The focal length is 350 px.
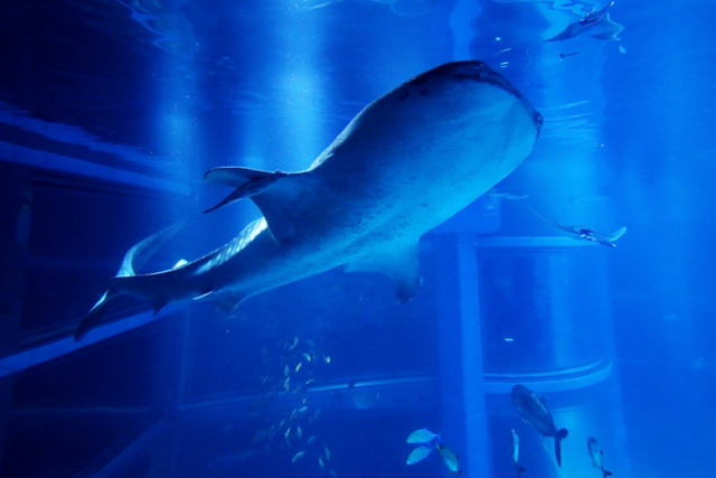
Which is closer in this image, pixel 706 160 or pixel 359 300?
pixel 359 300

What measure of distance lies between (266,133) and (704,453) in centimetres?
3393

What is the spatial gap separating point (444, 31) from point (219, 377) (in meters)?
12.2

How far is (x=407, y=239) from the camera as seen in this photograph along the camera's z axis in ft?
11.3

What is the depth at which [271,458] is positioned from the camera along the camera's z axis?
9.98 m

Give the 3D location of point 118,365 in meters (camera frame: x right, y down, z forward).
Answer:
(-5.17, 2.72, 7.59)

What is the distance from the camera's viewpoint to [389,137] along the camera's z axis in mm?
1966

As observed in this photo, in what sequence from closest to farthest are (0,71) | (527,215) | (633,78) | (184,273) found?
(184,273) → (0,71) → (633,78) → (527,215)

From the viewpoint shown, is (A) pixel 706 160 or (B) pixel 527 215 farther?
(A) pixel 706 160

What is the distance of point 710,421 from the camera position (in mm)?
27234

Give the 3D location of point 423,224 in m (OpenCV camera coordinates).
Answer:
(0.57, -0.13, 3.08)

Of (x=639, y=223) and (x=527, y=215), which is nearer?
(x=527, y=215)

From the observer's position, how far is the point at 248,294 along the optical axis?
427 cm

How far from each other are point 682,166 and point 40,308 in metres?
28.5

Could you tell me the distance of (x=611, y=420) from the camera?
14.1m

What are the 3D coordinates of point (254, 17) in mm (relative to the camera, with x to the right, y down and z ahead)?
(-1879, -4022, 6402)

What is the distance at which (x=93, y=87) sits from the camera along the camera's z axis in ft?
25.5

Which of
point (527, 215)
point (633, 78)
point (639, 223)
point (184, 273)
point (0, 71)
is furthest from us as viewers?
point (639, 223)

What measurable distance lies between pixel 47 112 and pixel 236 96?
14.6ft

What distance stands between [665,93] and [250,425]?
52.6 feet

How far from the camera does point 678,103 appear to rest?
11.6 m

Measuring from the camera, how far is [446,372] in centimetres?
1028

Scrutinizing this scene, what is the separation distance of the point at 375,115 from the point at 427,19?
6.09 meters
